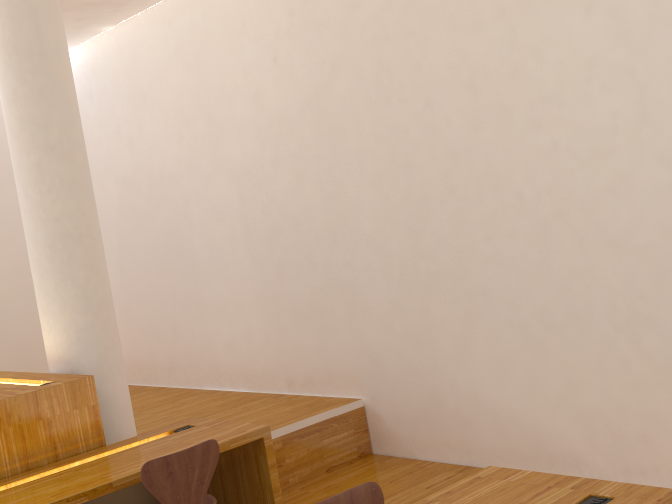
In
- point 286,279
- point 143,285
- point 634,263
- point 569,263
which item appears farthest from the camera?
point 143,285

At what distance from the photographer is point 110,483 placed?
4.03 metres

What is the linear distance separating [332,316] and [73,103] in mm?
2148

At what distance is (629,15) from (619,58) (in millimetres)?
201

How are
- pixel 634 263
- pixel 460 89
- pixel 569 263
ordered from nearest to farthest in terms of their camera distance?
pixel 634 263 → pixel 569 263 → pixel 460 89

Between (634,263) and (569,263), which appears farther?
(569,263)

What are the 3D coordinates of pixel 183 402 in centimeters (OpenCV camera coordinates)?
(-119, 118, 709)

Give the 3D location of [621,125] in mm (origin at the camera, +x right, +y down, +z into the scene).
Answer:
(1357, -600, 4137)

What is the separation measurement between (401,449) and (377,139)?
78.3 inches

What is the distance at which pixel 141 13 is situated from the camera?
740cm

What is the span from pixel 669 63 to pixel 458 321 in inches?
76.8

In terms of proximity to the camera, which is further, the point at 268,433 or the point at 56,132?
the point at 56,132

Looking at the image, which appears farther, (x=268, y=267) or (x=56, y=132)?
(x=268, y=267)

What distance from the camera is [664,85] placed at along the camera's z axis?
3933mm

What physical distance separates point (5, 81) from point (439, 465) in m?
3.42

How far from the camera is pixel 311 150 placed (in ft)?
19.6

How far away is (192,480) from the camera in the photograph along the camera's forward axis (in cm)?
402

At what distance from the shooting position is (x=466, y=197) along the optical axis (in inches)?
196

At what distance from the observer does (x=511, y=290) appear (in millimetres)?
4823

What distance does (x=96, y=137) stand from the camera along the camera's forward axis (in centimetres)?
838

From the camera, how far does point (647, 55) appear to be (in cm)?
398

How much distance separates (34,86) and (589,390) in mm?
3540

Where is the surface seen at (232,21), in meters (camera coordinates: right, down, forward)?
(-0.74, -1.67, 6.43)
